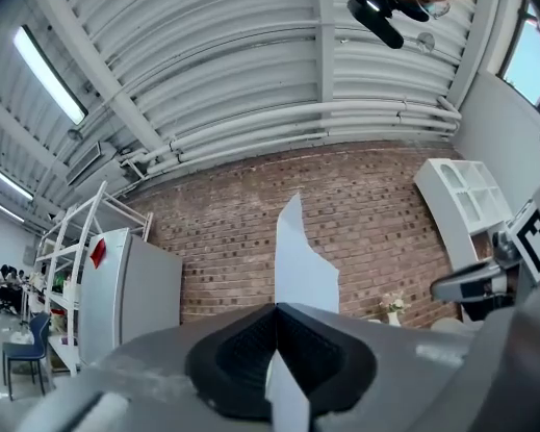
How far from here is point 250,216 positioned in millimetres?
1269

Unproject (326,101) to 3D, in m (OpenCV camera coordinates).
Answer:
(0.510, -1.050, 1.219)

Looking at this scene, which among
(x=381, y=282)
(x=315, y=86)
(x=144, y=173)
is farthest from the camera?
(x=144, y=173)

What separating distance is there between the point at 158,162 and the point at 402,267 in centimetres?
246.1

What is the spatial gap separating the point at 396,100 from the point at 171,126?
2.535m

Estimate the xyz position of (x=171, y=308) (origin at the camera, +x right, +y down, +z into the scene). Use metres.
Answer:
(-0.682, 0.634, 0.875)

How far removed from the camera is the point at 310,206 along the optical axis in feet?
3.960

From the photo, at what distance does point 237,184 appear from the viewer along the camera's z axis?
1.449 metres

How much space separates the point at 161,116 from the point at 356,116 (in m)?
1.988

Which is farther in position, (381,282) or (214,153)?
(214,153)

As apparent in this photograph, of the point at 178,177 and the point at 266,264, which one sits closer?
the point at 266,264

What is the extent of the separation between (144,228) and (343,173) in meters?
1.978

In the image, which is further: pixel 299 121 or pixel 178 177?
pixel 178 177

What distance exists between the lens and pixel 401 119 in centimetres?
113.6

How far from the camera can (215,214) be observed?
1342mm

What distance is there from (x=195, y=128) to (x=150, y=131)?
0.519 metres

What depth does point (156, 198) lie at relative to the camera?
5.371ft

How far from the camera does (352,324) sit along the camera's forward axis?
0.064 meters

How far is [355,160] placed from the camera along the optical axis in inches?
52.39

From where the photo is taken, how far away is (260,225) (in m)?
1.215

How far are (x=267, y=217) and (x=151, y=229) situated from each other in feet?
4.150

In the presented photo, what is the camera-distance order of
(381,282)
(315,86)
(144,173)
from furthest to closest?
(144,173) → (315,86) → (381,282)

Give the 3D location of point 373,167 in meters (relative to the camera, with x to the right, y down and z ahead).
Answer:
(0.942, -0.456, 1.266)
